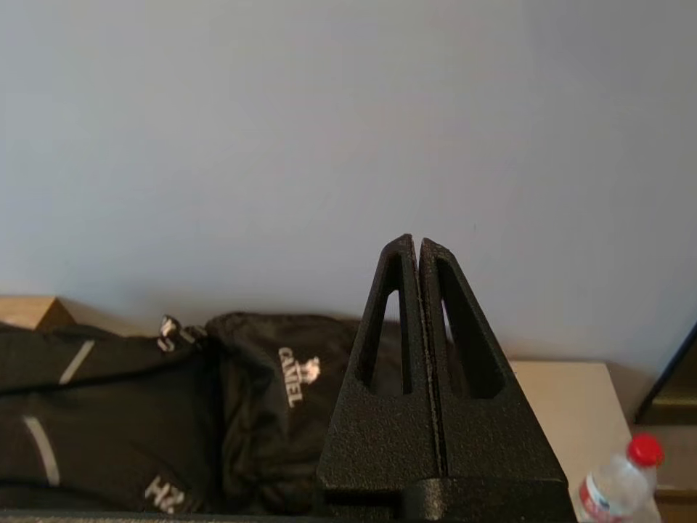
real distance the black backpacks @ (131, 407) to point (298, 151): 14.1 inches
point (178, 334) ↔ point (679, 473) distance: 45.3 inches
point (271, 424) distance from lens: 24.8 inches
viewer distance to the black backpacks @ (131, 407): 22.3 inches
